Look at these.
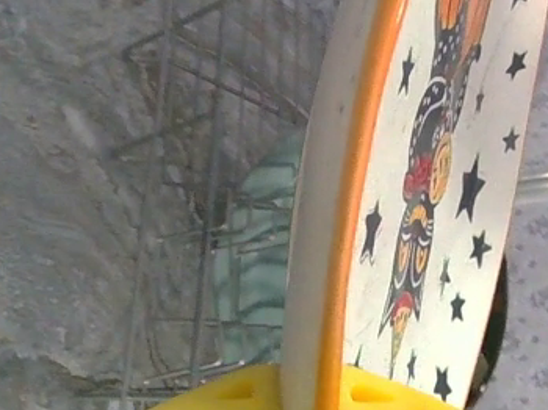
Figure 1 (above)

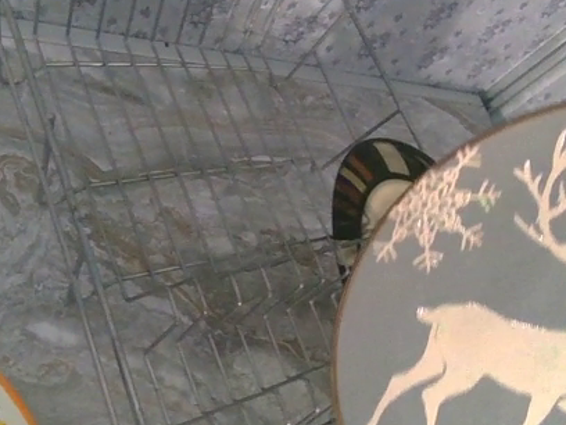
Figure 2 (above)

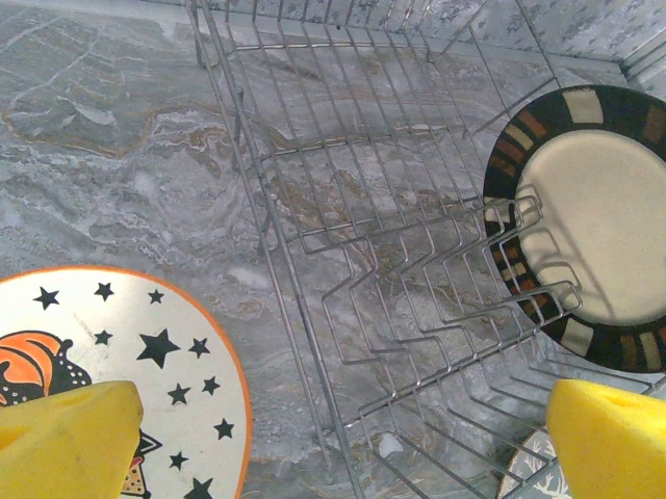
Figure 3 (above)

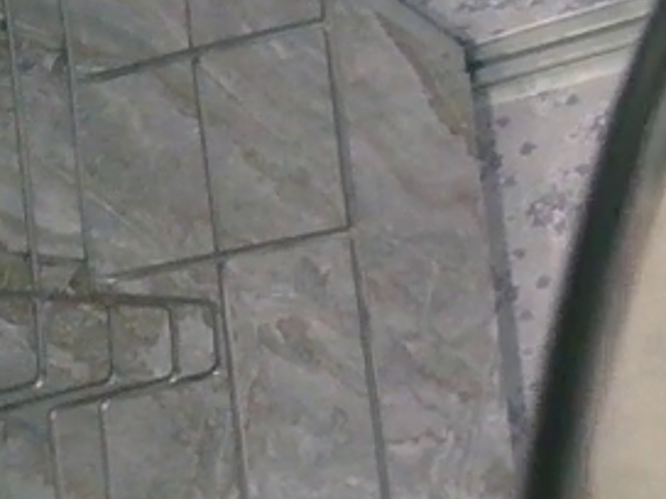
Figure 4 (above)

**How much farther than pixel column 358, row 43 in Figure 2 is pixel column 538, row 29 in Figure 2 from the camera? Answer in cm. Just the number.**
10.2

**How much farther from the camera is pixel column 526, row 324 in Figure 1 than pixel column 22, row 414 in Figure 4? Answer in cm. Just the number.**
55.8

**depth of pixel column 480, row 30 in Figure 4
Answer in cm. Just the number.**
80.4

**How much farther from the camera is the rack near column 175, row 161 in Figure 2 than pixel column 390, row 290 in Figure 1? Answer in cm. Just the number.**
32.4

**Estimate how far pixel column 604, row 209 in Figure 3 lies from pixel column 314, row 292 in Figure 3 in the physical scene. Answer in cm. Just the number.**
23.5

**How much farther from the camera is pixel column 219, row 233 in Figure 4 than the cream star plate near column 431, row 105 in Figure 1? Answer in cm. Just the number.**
32.3

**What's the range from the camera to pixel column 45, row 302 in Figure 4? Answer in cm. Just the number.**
37.9

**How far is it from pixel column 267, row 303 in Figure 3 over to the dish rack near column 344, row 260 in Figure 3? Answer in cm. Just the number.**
8.1

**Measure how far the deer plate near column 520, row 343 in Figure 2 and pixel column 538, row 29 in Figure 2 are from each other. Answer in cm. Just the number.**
70.0

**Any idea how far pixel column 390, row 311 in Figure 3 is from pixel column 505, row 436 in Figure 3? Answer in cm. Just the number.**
15.9

